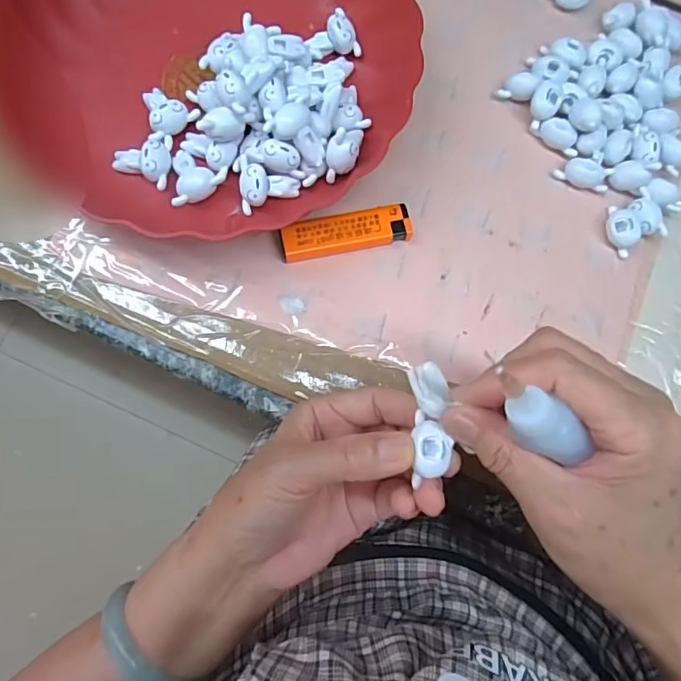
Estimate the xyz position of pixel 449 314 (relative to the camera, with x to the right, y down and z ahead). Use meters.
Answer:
(0.068, -0.016, 0.312)

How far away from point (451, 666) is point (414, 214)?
244 millimetres

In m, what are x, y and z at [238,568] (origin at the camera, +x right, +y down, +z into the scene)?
(-0.048, 0.108, 0.238)

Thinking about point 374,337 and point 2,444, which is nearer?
point 374,337

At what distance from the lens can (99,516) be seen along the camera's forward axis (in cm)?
108.1

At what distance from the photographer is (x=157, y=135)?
30.6 centimetres

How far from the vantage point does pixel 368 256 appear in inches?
12.43

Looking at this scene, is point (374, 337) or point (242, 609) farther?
point (374, 337)

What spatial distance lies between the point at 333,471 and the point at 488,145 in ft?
0.799

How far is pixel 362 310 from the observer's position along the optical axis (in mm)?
308

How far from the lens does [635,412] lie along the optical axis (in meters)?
0.179

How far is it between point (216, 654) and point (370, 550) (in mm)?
124

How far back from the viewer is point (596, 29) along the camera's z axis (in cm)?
35.2

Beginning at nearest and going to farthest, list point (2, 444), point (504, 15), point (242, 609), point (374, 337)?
point (242, 609) → point (374, 337) → point (504, 15) → point (2, 444)

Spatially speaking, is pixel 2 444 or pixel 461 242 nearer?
pixel 461 242

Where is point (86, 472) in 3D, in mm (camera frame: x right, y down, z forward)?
(-548, 286, 1085)

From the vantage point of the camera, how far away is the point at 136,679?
23.4cm

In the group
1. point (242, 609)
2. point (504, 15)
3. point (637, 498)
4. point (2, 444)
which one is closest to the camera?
point (637, 498)

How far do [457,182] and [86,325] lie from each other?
0.820ft

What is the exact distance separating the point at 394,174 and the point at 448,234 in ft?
0.175

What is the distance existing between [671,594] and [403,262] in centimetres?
21.0

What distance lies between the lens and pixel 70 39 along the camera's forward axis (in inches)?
12.59

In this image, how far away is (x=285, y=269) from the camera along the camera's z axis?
1.017 feet
